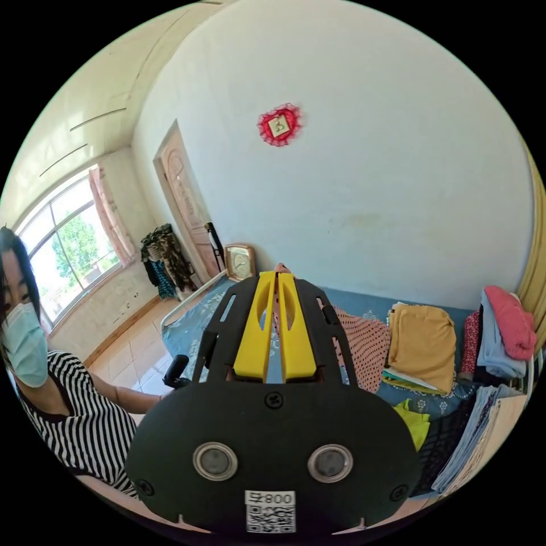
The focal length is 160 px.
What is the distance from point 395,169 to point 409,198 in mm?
131

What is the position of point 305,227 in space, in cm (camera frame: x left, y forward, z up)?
(-17.6, 86.5, 28.5)

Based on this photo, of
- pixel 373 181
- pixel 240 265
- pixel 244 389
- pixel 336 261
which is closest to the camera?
pixel 244 389

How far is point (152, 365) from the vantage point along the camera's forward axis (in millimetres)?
1424

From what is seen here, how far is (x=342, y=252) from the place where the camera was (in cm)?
81.3

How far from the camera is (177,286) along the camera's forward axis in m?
2.143

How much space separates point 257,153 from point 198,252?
1.717 meters

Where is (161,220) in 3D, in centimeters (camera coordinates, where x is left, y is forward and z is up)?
(189.8, 220.5, 97.6)

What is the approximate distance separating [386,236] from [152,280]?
9.887ft

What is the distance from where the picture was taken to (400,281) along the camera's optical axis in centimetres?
67.9

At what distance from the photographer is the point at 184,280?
86.87 inches

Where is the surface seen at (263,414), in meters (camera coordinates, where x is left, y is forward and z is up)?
(0.003, 0.040, -0.044)

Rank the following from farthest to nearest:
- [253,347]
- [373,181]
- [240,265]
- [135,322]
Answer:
[135,322], [240,265], [373,181], [253,347]

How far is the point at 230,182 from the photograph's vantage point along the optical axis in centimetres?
98.3

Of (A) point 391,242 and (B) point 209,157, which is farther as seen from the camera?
(B) point 209,157

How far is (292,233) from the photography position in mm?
943

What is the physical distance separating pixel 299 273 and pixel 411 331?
2.514ft

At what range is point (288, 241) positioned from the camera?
990 mm

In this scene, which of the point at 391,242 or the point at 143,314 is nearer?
the point at 391,242

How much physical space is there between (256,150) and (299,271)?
2.643 ft

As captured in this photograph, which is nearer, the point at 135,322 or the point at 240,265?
the point at 240,265

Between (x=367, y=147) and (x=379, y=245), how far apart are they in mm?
454

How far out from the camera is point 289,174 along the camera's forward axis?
73.3 centimetres
